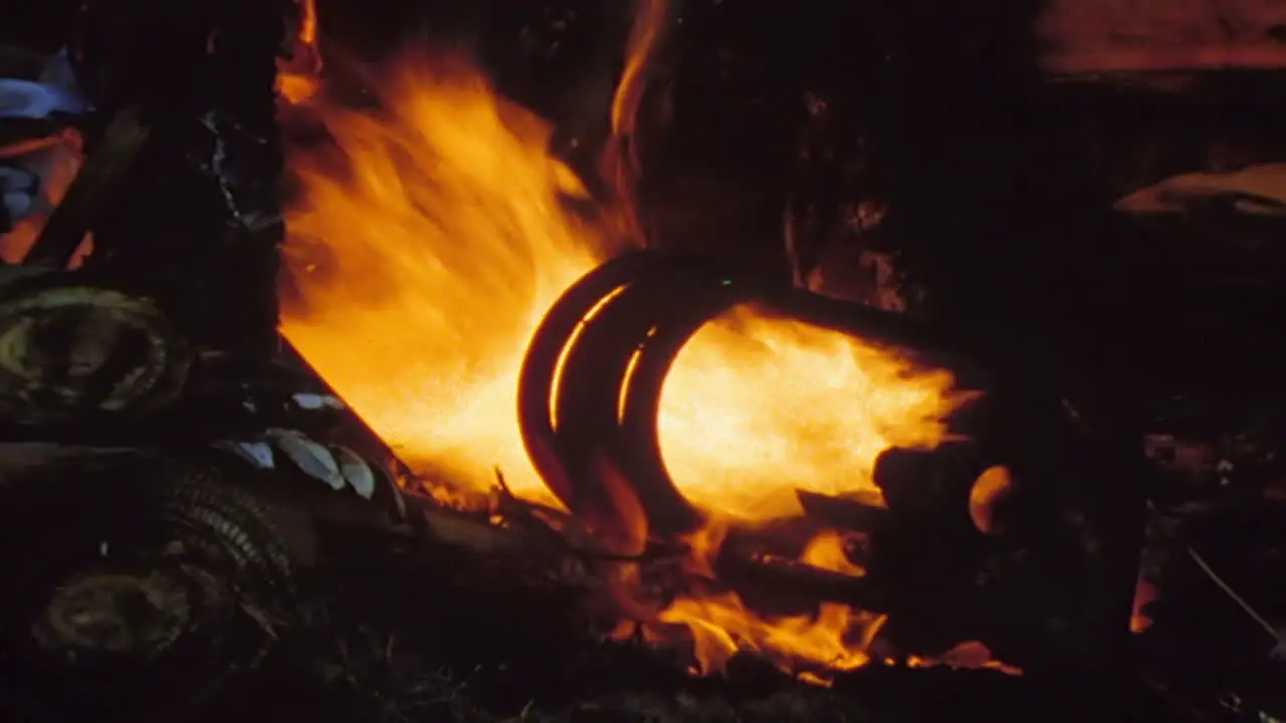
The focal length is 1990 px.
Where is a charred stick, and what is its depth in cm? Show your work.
Position in the image: (90, 191)
Opposite edges: (40, 265), (141, 112)
Span in the image = √((141 − 40)² + (265 − 112)²) = 183 px
Physical span ≈ 26.0 cm
Distance = focal length × physical span ÷ span in the image = 1990 × 26.0 ÷ 183 = 282.7 cm
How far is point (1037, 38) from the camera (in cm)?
294.3
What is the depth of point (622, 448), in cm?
288.0
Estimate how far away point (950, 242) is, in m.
2.996
